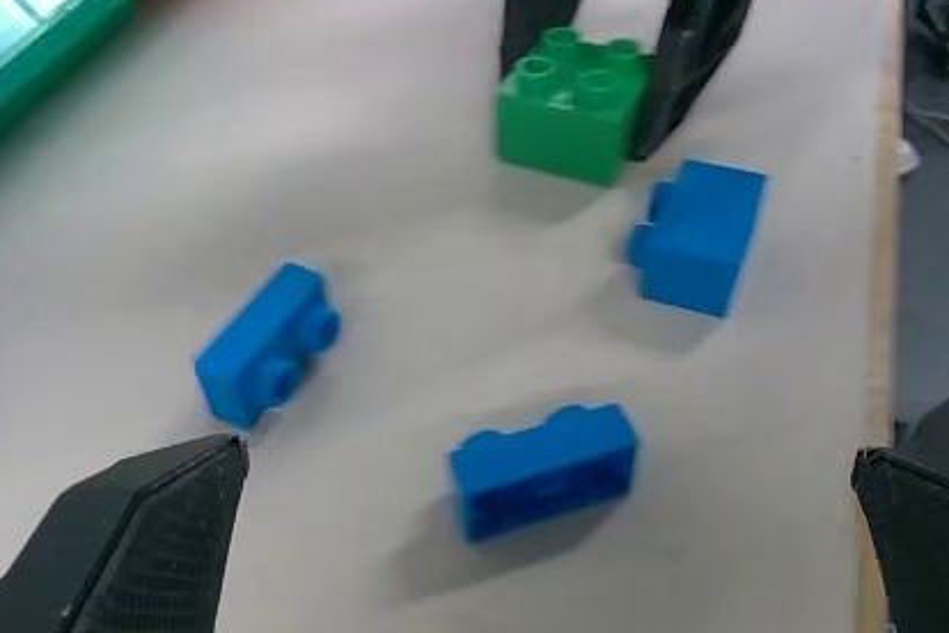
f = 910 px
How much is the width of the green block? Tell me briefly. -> Probably around 34 millimeters.
